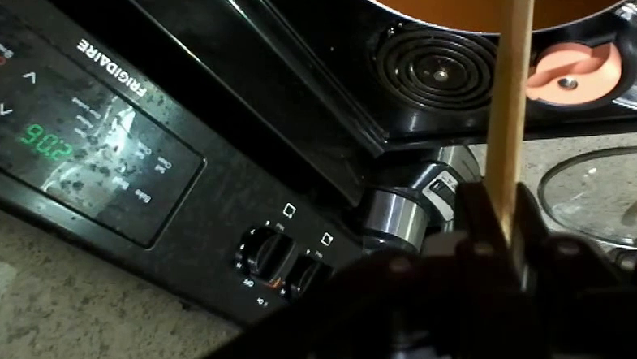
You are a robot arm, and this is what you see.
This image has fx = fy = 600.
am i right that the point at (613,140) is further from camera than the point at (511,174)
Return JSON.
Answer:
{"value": true}
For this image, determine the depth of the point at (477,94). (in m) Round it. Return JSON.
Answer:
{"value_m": 0.64}
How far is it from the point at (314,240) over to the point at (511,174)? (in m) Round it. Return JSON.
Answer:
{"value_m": 0.54}
